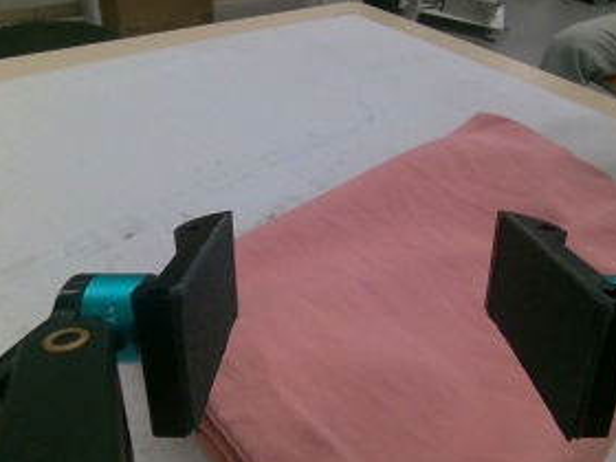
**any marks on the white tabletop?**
faint dark smudges and scuffs

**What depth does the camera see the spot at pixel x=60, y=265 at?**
The depth is 22.7 cm.

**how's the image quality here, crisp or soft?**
It's a bit soft and grainy, with fairly dull indoor lighting.

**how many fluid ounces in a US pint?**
A US pint is 16 US fluid ounces.

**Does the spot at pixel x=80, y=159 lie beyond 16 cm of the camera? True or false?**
True

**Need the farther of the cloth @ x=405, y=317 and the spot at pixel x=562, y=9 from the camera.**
It would be the spot at pixel x=562, y=9.

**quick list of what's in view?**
gripper jaws, folded pink cloth, white table with a tan edge, some background clutter

